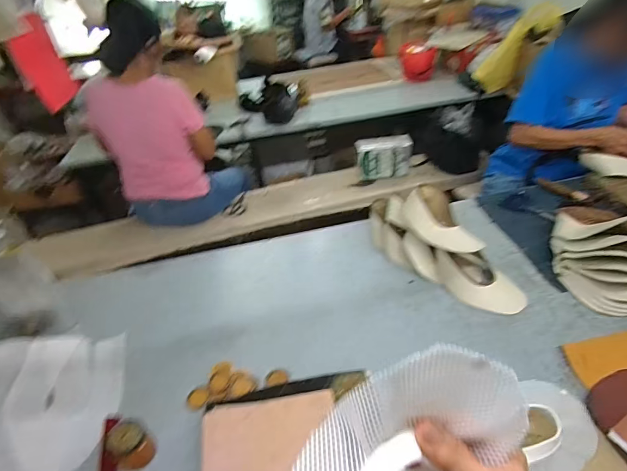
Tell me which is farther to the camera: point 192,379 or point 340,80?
point 340,80

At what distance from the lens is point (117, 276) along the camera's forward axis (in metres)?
0.983

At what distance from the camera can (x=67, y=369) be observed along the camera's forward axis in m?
0.733

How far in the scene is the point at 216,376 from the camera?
28.48 inches

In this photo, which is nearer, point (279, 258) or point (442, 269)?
point (442, 269)

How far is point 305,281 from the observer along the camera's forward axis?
99.1cm

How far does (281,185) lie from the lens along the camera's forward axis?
175.4cm

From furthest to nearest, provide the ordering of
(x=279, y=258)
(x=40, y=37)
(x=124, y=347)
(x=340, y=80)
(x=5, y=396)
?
1. (x=340, y=80)
2. (x=40, y=37)
3. (x=279, y=258)
4. (x=124, y=347)
5. (x=5, y=396)

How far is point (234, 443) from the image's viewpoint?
59.1 cm

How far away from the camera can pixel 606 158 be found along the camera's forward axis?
116.0 cm

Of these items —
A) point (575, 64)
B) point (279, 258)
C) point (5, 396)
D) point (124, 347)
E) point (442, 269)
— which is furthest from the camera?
point (575, 64)

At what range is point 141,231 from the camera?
5.197 ft

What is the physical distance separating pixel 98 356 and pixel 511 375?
2.627ft

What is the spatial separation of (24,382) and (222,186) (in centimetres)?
103.9

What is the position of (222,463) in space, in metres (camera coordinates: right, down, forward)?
(-0.140, 0.355, 0.569)

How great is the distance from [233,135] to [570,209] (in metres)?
1.381

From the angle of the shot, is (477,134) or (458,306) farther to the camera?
(477,134)

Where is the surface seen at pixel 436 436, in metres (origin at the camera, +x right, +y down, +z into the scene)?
(0.086, 0.141, 0.254)

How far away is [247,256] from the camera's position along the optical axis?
108.3cm

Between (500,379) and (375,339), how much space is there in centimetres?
53.8

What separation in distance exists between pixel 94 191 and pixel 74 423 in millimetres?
1427

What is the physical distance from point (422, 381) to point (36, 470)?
675 mm

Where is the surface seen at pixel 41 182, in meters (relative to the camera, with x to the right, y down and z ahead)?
(-1.235, -0.230, 1.799)
